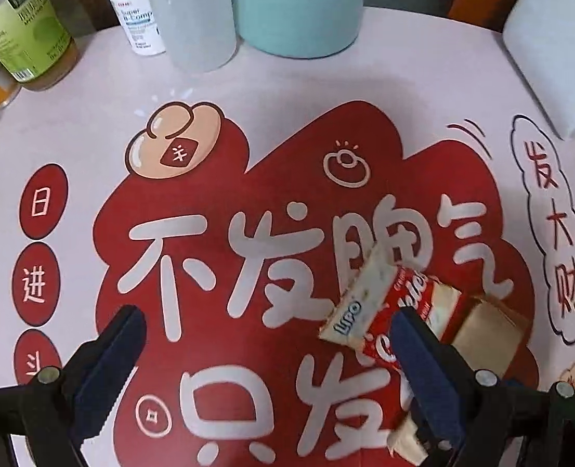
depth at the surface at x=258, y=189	8 inches
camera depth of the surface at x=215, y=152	9 inches
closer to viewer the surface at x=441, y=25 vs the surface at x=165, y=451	The surface at x=165, y=451
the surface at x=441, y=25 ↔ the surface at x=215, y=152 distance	11 inches
